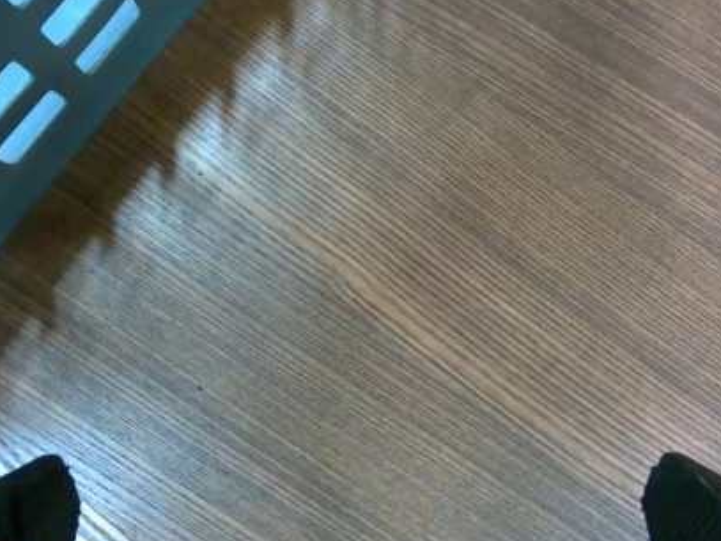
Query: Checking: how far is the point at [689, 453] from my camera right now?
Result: Approximately 8.5 inches
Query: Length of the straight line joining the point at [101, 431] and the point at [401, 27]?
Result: Approximately 7.7 inches
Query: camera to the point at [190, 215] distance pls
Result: Approximately 8.9 inches
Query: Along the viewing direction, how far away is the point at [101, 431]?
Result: Approximately 8.6 inches
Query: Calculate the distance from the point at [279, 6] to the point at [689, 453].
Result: Approximately 9.4 inches
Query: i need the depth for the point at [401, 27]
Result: Approximately 9.1 inches
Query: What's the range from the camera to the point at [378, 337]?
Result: Approximately 8.7 inches
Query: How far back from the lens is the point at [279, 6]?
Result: Approximately 9.2 inches
